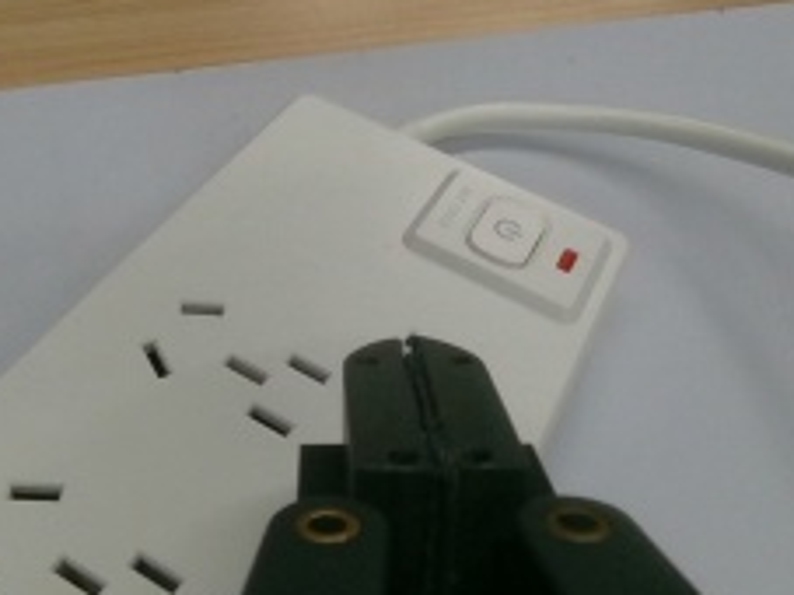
> For the power strip and the white switch at <505, 232>, whose distance to the camera is larger? Return JSON.
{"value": "white switch"}
> distance the power strip at <78, 509> and the white switch at <505, 232>
(Unit: centimetres) A rough figure will do. Return JSON.
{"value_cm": 10}
